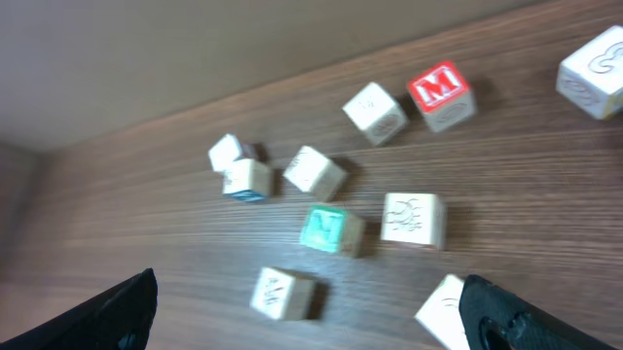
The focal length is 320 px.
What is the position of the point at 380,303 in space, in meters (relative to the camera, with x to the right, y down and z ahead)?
(0.049, 0.088, 0.214)

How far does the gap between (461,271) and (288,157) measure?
0.18 metres

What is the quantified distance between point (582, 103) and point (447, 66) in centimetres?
7.9

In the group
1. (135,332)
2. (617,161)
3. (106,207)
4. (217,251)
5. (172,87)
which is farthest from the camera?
(106,207)

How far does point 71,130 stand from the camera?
574 mm

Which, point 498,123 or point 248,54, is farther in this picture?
point 248,54

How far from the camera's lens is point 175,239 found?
0.35 m

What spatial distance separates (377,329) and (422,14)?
0.24 m

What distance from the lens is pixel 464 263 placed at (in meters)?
0.20

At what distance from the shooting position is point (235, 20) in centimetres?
28.0

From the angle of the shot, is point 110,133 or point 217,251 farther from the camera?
point 110,133

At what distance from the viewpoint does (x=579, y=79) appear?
171 mm

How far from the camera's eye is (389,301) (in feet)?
0.69

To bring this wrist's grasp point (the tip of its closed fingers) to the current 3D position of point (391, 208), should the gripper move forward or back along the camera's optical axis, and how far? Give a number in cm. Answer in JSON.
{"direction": "forward", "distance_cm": 10.7}

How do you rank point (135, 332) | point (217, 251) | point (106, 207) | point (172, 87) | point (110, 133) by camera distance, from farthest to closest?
point (110, 133), point (106, 207), point (172, 87), point (217, 251), point (135, 332)

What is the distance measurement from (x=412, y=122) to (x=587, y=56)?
10.8cm

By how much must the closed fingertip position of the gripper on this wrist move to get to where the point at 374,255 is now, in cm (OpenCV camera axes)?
(4.8, 2.4, 13.3)

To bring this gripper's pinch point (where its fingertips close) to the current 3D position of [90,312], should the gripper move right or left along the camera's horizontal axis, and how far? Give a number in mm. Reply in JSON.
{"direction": "left", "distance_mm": 47}

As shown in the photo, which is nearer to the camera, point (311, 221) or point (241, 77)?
point (311, 221)

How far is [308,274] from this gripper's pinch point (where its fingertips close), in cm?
16.3

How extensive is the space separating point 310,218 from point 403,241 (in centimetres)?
7.1

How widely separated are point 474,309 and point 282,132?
0.26 meters

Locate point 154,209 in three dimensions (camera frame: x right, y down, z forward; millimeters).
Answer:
(-196, 45, 401)

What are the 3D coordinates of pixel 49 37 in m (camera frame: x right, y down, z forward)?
(-0.271, -0.143, 0.327)

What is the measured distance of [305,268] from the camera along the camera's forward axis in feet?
0.83

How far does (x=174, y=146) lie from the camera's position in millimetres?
425

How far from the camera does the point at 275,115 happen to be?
1.108ft
